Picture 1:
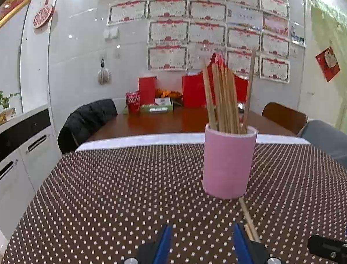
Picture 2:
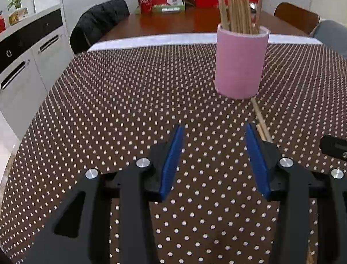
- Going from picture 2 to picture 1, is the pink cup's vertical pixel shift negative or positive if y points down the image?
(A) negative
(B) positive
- (B) positive
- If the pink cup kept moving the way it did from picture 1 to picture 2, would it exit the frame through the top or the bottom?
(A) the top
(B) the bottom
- (A) the top
